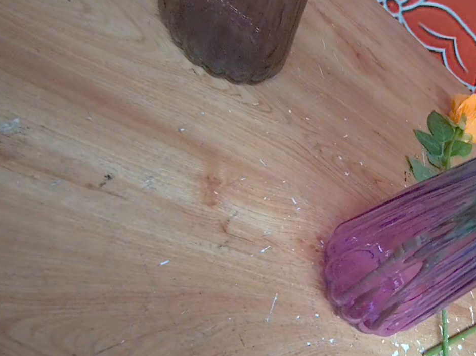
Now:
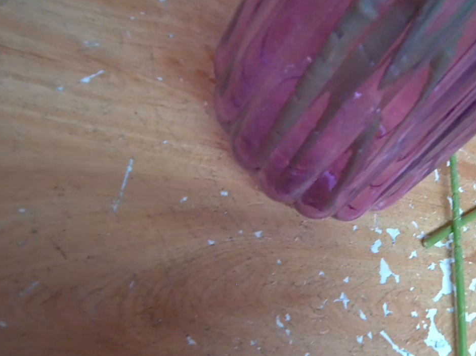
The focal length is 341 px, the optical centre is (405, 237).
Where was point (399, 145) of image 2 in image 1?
[426, 300]
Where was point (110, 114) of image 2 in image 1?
[270, 269]
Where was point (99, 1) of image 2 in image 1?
[272, 211]
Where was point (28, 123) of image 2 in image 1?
[238, 273]
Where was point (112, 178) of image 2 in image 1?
[267, 303]
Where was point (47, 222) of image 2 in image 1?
[239, 325]
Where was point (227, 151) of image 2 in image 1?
[320, 290]
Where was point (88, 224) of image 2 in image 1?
[255, 328]
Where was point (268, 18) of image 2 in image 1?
[369, 237]
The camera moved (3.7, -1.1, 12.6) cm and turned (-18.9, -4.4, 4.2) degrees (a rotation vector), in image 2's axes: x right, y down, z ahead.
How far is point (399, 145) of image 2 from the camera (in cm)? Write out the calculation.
Match in image 1: (426, 300)
Lens distortion: small, but non-square pixels can throw off triangulation
Depth by eye ≈ 12.0 cm
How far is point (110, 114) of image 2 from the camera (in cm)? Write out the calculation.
Match in image 1: (270, 269)
Lens distortion: small, but non-square pixels can throw off triangulation
Depth by eye ≈ 14.1 cm
